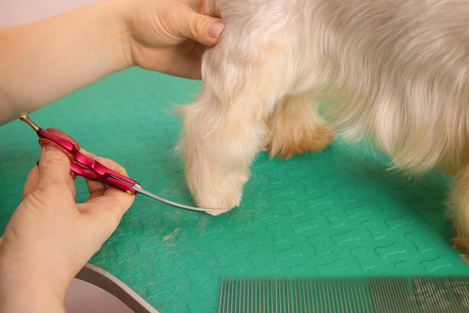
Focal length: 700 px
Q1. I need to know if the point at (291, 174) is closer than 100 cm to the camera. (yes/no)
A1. Yes

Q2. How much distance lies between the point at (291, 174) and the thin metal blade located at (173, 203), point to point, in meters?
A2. My estimate is 0.152 m.

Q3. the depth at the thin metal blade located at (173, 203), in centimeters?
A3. Maybe 55.4 cm.

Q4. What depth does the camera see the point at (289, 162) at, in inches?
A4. 27.0 in or so.

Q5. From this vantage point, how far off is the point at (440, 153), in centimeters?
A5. It's roughly 54.1 cm from the lens.

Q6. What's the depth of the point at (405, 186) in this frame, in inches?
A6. Roughly 25.1 in.

